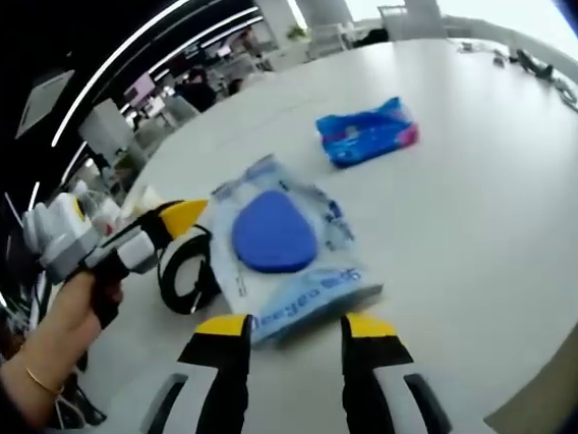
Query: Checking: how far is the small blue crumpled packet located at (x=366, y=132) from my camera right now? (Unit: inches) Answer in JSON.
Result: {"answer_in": 10.0}
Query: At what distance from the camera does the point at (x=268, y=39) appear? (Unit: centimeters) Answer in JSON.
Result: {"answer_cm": 401.6}
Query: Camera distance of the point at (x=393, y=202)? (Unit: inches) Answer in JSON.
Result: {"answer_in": 7.5}
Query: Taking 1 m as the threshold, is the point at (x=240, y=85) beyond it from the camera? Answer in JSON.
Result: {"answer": true}
